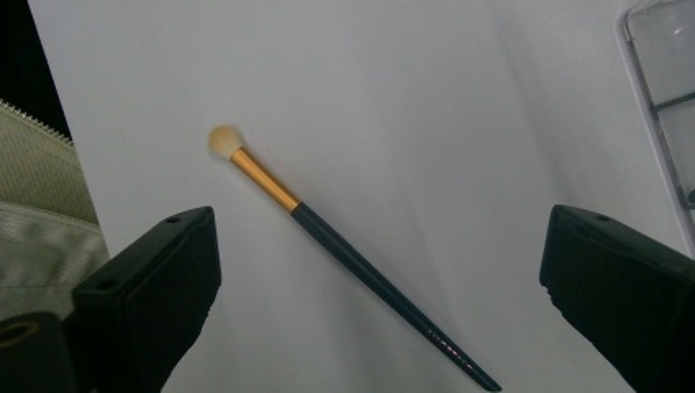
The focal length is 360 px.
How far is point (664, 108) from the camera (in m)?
0.139
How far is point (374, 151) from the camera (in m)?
0.150
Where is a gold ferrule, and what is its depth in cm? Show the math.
Pixel: (241, 159)
Edges: (234, 151), (295, 206)
Size in the image = √((295 - 234)² + (206 - 151)²) = 82 px
Real size ≈ 3.3 cm
Depth = focal length · real size / size in the image = 360 · 3.3 / 82 = 14.5 cm
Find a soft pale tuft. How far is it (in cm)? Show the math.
Pixel: (225, 143)
Edges: (214, 149), (235, 131)
Size in the image = √((235 - 214)² + (149 - 131)²) = 28 px
Real size ≈ 1.1 cm
Depth = focal length · real size / size in the image = 360 · 1.1 / 28 = 14.1 cm
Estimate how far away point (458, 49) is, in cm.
14.9
